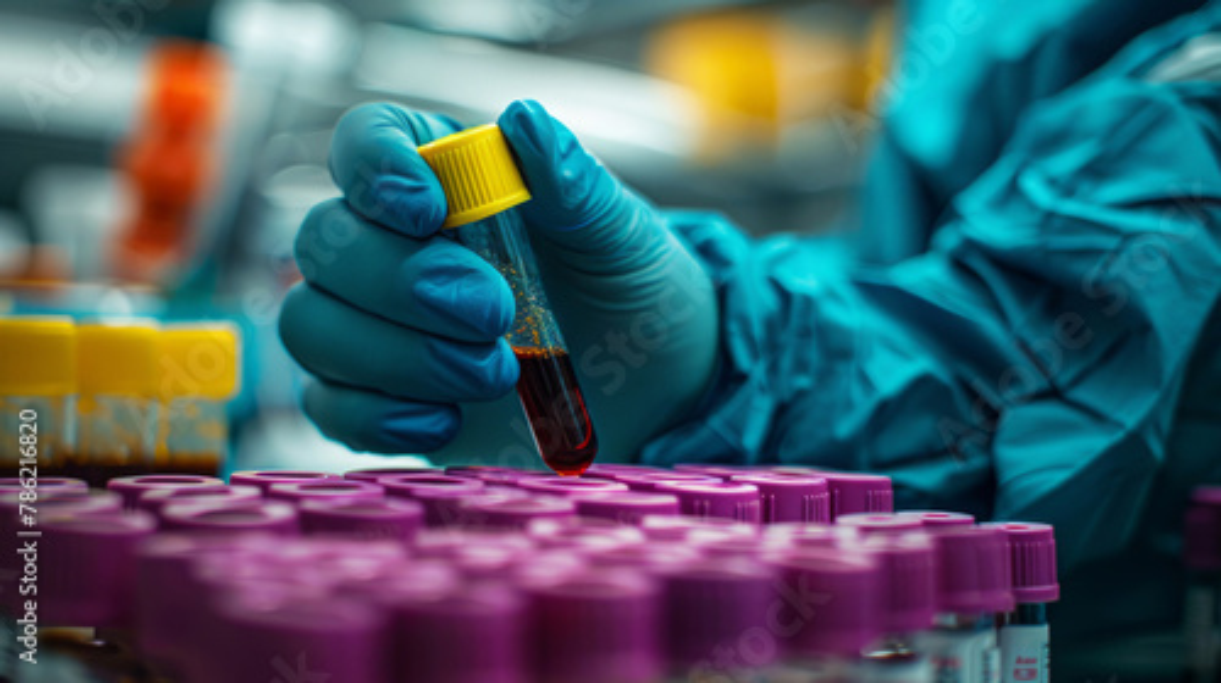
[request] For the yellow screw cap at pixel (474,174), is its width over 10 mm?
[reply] yes
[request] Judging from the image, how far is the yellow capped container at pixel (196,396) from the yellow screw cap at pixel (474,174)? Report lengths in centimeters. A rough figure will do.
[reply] 13 cm
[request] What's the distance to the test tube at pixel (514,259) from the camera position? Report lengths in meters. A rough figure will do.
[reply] 0.34 m
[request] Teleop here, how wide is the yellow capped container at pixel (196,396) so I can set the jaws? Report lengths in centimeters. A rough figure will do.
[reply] 2 cm
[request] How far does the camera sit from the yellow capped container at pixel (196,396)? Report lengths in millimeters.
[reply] 397 mm
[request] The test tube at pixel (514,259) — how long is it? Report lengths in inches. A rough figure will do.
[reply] 3 in
